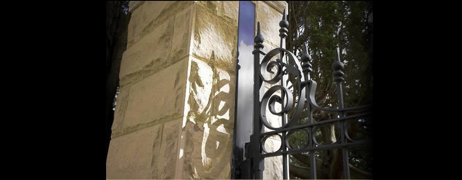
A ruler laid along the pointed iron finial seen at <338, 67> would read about 0.22 m.
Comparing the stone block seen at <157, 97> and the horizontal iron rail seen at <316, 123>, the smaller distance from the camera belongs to the horizontal iron rail.
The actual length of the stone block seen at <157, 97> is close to 0.65 m.
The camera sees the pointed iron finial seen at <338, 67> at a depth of 2.98 m.
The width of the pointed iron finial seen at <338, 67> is 0.07 m.
